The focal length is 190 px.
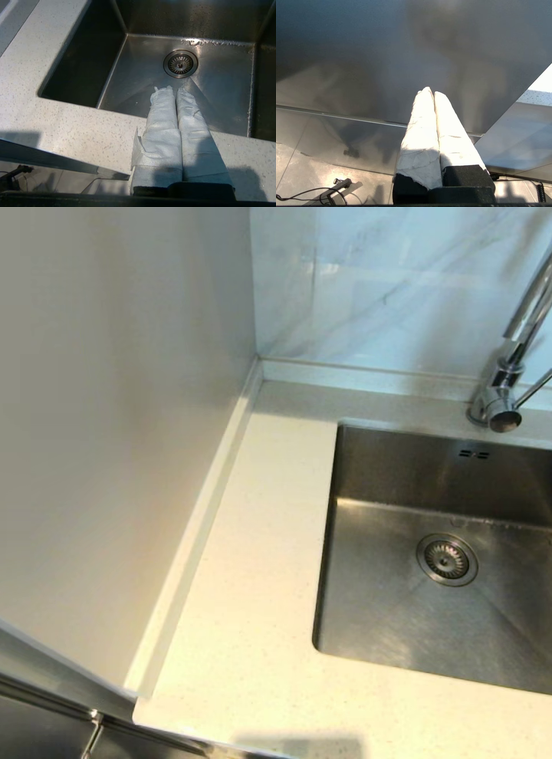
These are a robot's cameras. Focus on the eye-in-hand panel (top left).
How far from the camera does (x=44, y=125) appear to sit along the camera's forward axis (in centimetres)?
36.1

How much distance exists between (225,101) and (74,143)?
39.3 cm

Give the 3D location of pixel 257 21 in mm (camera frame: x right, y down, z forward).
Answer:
(315, -218, 458)

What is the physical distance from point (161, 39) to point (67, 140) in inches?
18.04

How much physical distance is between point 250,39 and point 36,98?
22.85 inches

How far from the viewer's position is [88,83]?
55.2 cm

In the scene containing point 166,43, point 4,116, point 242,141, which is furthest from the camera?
point 166,43

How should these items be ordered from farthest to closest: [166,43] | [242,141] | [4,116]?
1. [166,43]
2. [4,116]
3. [242,141]

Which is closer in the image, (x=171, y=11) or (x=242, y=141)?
(x=242, y=141)

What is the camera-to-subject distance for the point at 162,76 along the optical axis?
57.6 cm

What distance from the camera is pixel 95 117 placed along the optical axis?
339 mm

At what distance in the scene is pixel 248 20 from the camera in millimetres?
466

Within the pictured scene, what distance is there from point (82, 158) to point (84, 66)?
0.956 feet

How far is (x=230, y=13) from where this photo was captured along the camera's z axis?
0.470 m

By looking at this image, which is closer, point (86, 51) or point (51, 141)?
point (51, 141)

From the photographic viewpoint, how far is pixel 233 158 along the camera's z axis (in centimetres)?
25.7

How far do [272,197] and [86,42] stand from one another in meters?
0.520

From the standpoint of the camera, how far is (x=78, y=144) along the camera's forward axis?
32.6 cm

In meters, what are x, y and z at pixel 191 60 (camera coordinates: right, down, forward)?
(0.170, -0.135, 0.569)

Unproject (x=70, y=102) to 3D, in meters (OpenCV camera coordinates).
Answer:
(-0.173, -0.002, 0.495)

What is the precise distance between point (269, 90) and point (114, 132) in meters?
0.337

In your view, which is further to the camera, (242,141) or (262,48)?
(262,48)

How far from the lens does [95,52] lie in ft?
1.826
